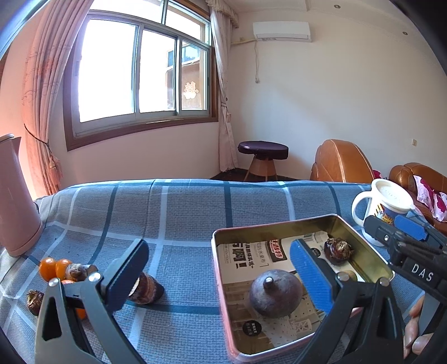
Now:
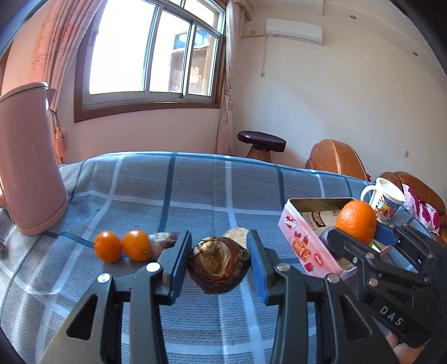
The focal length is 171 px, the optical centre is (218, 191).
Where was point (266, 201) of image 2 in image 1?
[206, 230]
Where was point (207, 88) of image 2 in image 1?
[203, 102]
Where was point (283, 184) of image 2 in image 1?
[231, 206]
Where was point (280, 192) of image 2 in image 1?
[227, 217]
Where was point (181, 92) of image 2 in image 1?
[174, 110]
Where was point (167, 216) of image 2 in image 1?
[101, 247]
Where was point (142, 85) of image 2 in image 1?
[133, 107]
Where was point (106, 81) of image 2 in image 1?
[95, 107]
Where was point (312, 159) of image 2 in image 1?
[317, 162]
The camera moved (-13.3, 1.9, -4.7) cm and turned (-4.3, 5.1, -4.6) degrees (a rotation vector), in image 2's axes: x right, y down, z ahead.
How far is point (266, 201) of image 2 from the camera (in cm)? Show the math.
Match in image 1: (206, 230)
Lens distortion: small
With the camera's turn undone = (206, 230) rotated by (4.3, -5.1, 4.6) degrees = (188, 215)
Parallax in x = 188 - 266 = -78 px
Pixels from centre = 188 - 218 = -30 px
Depth = (focal length * move right - pixels from centre * move ahead) / parallax = (171 * (-13.3) - (-30) * (-4.7)) / (-78) = (-2274.3 - 141) / (-78) = -2415.3 / (-78) = 31.0 cm
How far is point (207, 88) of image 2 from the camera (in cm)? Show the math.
Match in image 1: (203, 102)
Lens distortion: too large to triangulate
Estimated depth ≈ 191.7 cm
